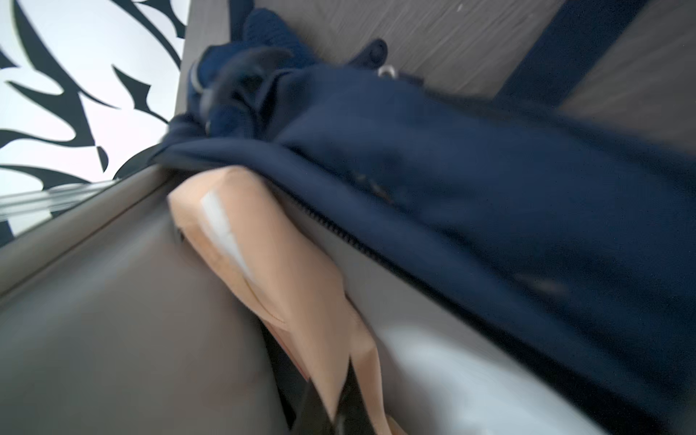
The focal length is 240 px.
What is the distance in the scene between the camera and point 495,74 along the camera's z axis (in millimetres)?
117

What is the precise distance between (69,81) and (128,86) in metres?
0.07

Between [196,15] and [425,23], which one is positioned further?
[196,15]

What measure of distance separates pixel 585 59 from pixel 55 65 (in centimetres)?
58.3

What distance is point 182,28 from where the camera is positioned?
0.38 m

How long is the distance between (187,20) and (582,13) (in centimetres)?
43.8

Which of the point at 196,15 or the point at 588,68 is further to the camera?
the point at 196,15

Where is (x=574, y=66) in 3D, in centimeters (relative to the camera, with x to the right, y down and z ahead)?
(9.6, -5.7, 9.8)

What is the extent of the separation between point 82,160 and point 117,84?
210 millimetres

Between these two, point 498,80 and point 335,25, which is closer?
point 498,80

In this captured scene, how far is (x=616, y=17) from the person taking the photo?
3.48 inches

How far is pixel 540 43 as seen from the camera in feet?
0.34

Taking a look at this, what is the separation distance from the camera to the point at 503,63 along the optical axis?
0.11 metres

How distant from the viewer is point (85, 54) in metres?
0.35

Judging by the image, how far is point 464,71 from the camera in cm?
12.6

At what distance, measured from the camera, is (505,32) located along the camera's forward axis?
0.366 ft

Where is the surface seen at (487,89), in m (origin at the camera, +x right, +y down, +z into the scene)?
(0.075, -0.060, 0.121)
